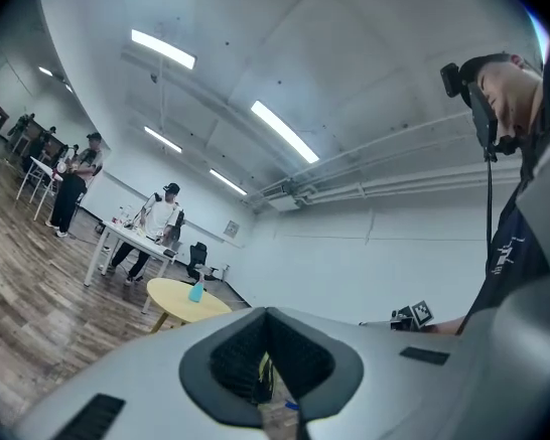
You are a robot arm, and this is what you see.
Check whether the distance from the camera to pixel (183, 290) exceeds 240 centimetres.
no
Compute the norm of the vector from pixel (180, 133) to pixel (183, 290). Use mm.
Around 5266 millimetres.
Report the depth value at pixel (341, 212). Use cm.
Its depth is about 360 centimetres.
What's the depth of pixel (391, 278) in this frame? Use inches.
Pixel (391, 278) sits about 81 inches away.
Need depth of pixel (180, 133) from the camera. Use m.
Looks like 4.22 metres.
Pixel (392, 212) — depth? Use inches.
It's roughly 102 inches from the lens.
